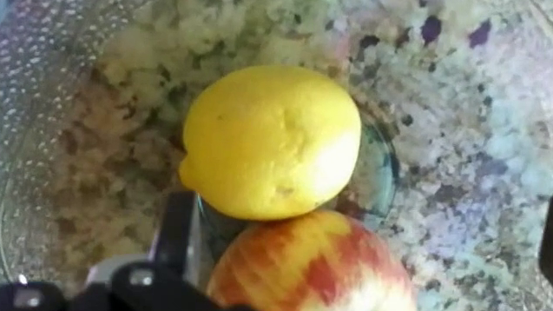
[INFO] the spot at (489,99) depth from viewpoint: 0.283m
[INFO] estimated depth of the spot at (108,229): 0.283m
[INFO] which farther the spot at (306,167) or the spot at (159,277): the spot at (306,167)
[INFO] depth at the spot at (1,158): 0.219m
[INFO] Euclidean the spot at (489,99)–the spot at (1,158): 0.201m
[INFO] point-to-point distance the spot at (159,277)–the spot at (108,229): 0.178m
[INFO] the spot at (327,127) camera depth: 0.225m
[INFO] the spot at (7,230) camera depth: 0.232m
